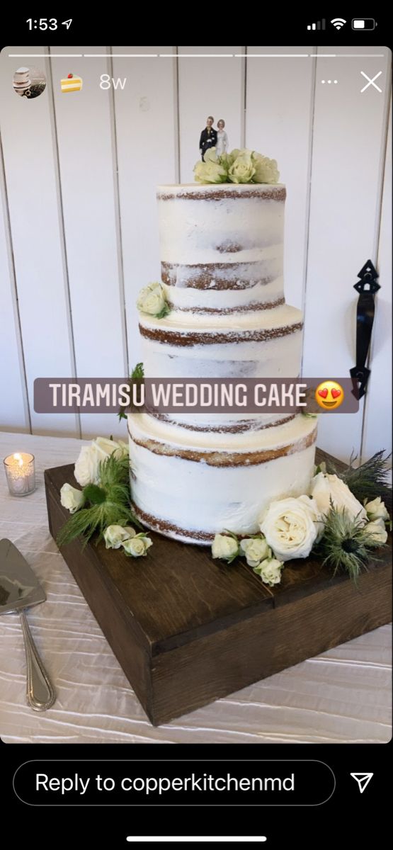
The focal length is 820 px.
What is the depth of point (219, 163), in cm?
96.2
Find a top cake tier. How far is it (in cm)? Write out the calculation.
Pixel: (222, 246)
Edges: (207, 184), (237, 310)
Size in the image = sqrt((237 - 207)**2 + (310 - 184)**2) = 130 px
Real size ~ 15.3 cm
Depth = focal length * real size / size in the image = 820 * 15.3 / 130 = 96.5 cm
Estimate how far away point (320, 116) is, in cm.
146.8
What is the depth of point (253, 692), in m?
0.981
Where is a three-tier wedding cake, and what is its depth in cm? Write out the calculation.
Pixel: (219, 346)
Edges: (209, 542), (227, 183)
Size in the image = sqrt((227 - 209)**2 + (542 - 183)**2) = 359 px
Real size ~ 44.2 cm
Depth = focal length * real size / size in the image = 820 * 44.2 / 359 = 101.0 cm
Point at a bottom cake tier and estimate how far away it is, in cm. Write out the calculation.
Pixel: (214, 474)
Edges: (131, 486), (313, 462)
Size in the image = sqrt((313 - 131)**2 + (486 - 462)**2) = 184 px
Real size ~ 23.4 cm
Depth = focal length * real size / size in the image = 820 * 23.4 / 184 = 104.3 cm
